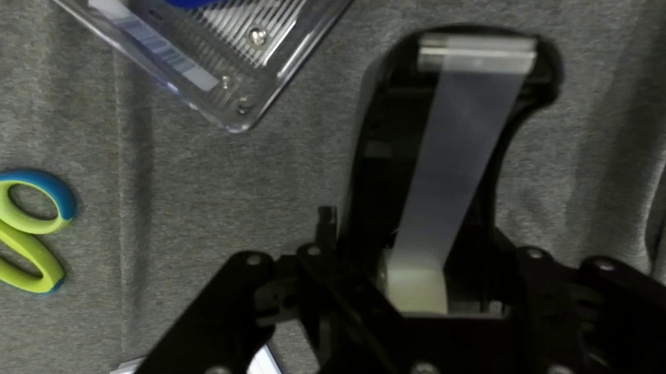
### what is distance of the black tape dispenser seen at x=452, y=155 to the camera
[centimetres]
about 10.3 cm

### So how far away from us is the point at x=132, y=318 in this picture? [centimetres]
about 27.6 cm

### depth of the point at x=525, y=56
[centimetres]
about 8.2 cm

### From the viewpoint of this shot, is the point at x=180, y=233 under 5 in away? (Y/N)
N

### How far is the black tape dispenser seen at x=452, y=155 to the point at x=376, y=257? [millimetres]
about 46 mm

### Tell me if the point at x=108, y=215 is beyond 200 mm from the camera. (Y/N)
Y

